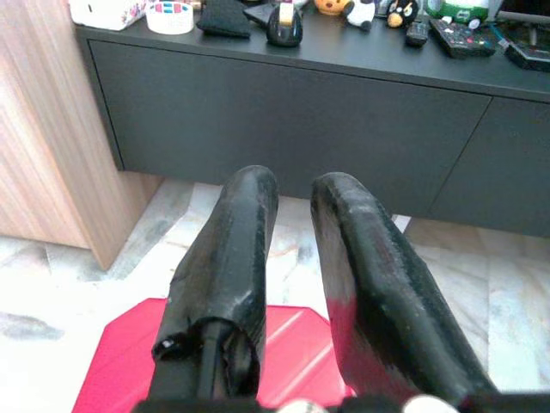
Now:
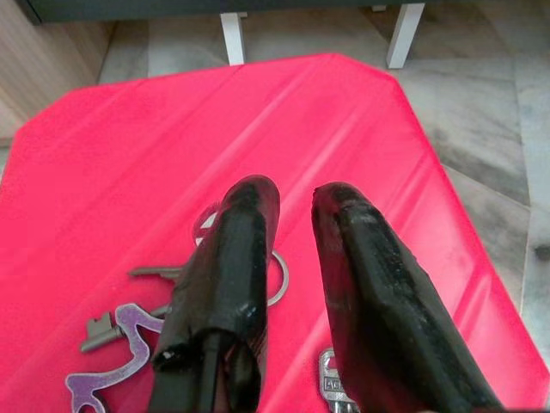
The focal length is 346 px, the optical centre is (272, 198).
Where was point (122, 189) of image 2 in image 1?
hidden
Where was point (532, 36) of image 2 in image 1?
[506, 243]
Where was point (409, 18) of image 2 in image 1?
[402, 217]
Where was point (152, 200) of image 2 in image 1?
hidden
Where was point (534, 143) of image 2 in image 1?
[498, 343]
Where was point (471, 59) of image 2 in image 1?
[454, 252]
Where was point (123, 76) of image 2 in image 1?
[168, 204]
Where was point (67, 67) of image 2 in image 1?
[129, 197]
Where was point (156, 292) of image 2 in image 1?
out of view
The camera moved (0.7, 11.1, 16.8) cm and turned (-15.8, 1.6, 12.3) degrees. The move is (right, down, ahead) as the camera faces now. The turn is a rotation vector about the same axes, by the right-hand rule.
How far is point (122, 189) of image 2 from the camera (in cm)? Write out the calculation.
In image 1: hidden, so can't triangulate
Estimated depth ≈ 20.4 cm
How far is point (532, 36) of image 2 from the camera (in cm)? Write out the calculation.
In image 1: (506, 243)
Lens distortion: small
Corrected for the turn = (506, 243) rotated by (15.8, -1.6, -12.3) degrees = (491, 97)
Shift in y = 97 - 36 = 61 px
Pixels from centre = 97 - 198 = -101 px
Depth = (focal length · move down - pixels from centre · move ahead) / shift = (346 · 11.1 - (-101) · 16.8) / 61 = (3840.6 - (-1696.8)) / 61 = 5537.4 / 61 = 90.8 cm
